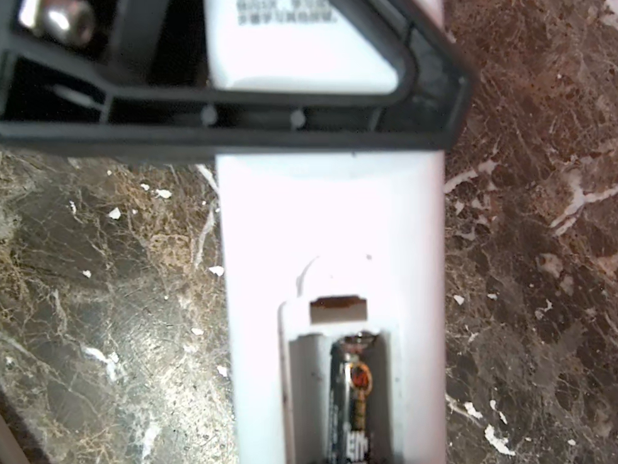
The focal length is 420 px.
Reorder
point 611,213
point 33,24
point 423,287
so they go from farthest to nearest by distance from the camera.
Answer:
1. point 611,213
2. point 423,287
3. point 33,24

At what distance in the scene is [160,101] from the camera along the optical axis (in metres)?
0.073

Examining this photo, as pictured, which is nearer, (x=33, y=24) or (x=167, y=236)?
(x=33, y=24)

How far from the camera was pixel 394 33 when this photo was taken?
0.078 meters

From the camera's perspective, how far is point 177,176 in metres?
0.266

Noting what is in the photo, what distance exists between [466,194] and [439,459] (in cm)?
18.8

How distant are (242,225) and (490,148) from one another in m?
0.214

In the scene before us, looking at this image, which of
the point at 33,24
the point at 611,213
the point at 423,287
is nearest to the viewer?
the point at 33,24

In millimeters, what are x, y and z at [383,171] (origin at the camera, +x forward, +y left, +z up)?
(85, -15, 11)

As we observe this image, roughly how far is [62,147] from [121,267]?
201mm

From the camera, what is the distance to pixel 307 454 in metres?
0.091

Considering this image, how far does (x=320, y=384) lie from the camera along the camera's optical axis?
0.093 meters

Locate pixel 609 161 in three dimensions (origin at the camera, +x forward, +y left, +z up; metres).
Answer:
(0.247, -0.186, 0.041)

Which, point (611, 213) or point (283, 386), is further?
point (611, 213)

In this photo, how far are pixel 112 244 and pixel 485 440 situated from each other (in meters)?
0.245

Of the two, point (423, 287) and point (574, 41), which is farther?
point (574, 41)

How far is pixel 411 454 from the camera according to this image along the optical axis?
0.087 metres

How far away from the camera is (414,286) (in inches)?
3.40

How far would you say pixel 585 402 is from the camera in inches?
9.20

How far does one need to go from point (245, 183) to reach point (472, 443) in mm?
222

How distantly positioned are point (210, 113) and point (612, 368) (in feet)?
0.888

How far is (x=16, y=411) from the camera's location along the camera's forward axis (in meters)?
0.258

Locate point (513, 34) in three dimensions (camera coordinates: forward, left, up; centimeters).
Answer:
(26.0, -13.0, 11.6)
